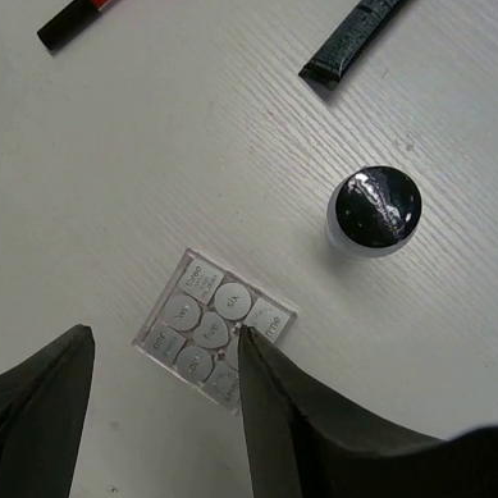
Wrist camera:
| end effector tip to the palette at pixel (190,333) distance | 13.1 centimeters |
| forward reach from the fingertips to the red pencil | 22.5 centimeters |
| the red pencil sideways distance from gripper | left by 6.2 centimeters |
